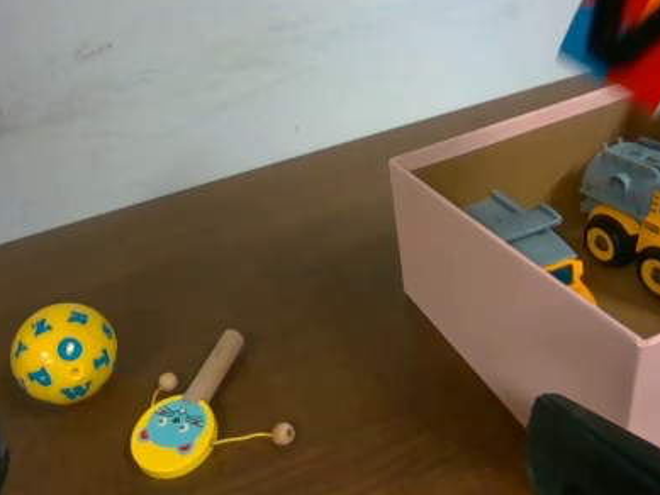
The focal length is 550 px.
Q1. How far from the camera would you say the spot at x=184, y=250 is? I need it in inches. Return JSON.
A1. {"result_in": 20}

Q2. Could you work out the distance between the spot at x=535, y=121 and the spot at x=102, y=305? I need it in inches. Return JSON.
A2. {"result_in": 14}

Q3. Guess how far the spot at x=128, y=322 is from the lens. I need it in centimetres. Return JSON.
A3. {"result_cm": 42}

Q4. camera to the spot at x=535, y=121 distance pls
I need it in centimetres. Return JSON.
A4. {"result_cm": 36}

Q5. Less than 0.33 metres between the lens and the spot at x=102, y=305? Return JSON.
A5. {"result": false}

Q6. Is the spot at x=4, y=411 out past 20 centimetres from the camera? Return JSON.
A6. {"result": true}

